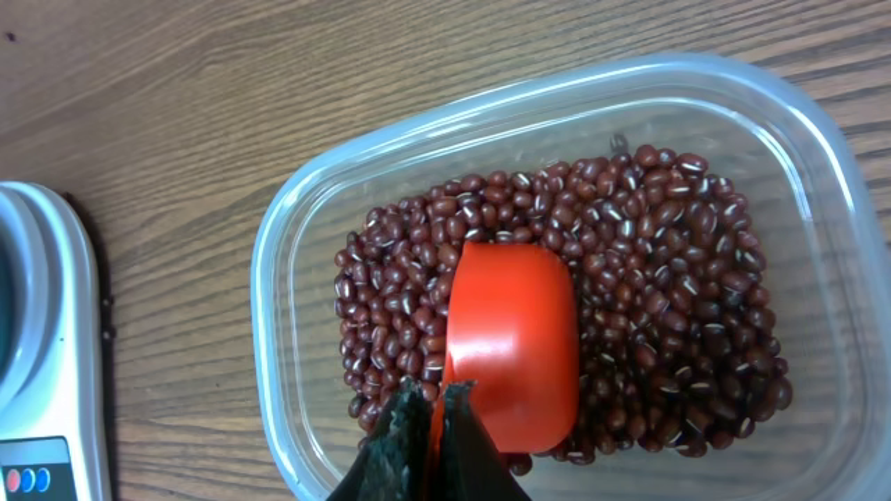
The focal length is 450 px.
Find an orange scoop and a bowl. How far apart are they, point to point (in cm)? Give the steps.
Orange scoop: pixel (511, 345), depth ≈ 11.6 cm
Bowl: pixel (703, 105), depth ≈ 10.8 cm
Difference in the image plane ≈ 7.4 cm
Depth difference = 11.6 − 10.8 = 0.8 cm
Straight-line distance = √(difference in the image plane² + depth difference²) = √(7.4² + 0.8²) = 7.4 cm
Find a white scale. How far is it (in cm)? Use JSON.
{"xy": [53, 458], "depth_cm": 25.2}
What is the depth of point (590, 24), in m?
0.184
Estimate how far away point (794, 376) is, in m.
0.150
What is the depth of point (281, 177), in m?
0.236
